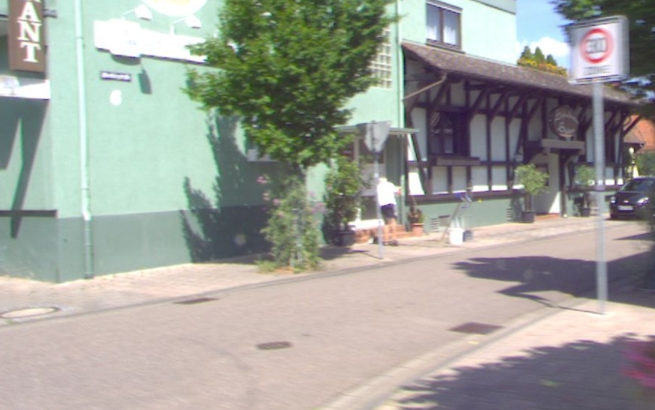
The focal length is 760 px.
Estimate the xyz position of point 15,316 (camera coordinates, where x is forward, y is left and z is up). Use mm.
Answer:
(11226, 4066, -1431)

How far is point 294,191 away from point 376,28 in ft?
10.5

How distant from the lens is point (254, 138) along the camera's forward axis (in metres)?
14.4

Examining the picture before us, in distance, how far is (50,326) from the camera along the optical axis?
10049 mm

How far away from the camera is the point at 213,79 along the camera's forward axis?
13.7 meters

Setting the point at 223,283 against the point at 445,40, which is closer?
the point at 223,283

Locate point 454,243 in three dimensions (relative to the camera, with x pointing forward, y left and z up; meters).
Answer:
(18.41, -3.09, -0.90)

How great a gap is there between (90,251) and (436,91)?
36.9 ft

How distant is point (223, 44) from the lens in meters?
16.4

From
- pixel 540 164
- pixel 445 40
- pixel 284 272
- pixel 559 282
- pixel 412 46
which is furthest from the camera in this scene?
pixel 540 164

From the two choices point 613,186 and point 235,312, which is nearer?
point 235,312

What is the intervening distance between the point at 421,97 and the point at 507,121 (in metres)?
4.82

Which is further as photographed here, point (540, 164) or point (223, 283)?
point (540, 164)

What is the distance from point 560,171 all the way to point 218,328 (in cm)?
2161

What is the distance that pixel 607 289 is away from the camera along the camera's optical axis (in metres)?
10.6

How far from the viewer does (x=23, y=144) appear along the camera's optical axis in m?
14.7

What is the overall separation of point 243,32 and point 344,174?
17.0ft

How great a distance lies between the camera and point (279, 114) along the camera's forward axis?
1409cm

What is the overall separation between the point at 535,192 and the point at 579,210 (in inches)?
230

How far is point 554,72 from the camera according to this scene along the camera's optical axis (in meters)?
27.8

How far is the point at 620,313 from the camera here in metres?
8.26

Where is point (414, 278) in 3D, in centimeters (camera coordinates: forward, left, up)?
(1249, -143, -115)

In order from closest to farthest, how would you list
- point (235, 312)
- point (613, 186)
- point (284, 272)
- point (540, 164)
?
point (235, 312), point (284, 272), point (540, 164), point (613, 186)
